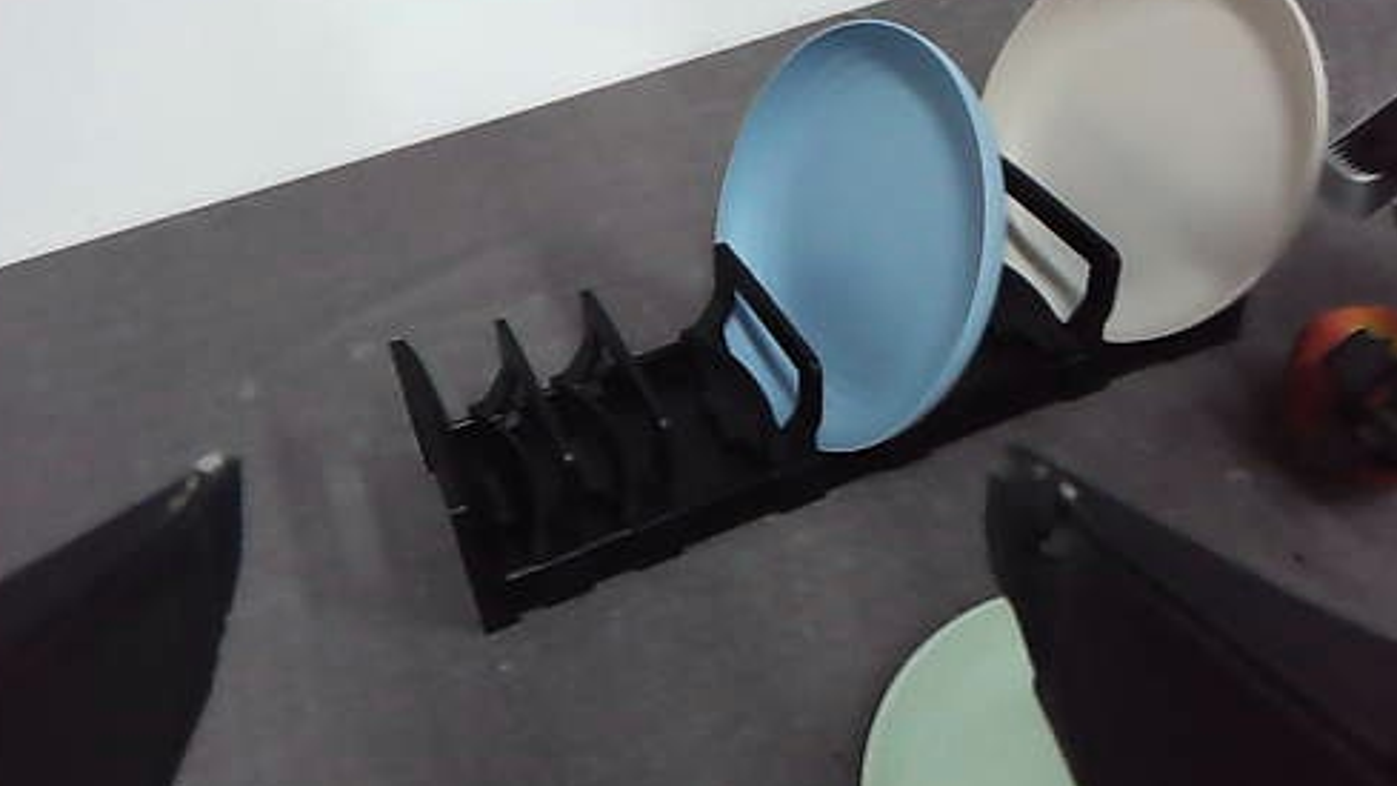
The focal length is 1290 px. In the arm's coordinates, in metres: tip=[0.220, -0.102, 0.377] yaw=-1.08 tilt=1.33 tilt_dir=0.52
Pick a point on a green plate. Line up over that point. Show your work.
Green plate: at (969, 778)
Going straight down, the gripper lands: below the picture
Offset right in the picture ≈ 0.092 m
Offset up in the picture ≈ 0.196 m
Picture right, in the arm's axes = (cos(yaw), sin(yaw)) = (cos(-1.08), sin(-1.08)) = (0.471, -0.882)
Picture up, in the arm's axes = (-sin(yaw), cos(yaw)) = (0.882, 0.471)
Move = offset right · picture right + offset up · picture up = 0.092 · (0.471, -0.882) + 0.196 · (0.882, 0.471) = (0.216, 0.011) m
New position = tip + move = (0.220, -0.102) + (0.216, 0.011) = (0.436, -0.091) m
Length of the move = √(0.216² + 0.011²) = 0.216 m
Lined up before moving (within 0.02 m)? 0.216 ≥ 0.02, so no
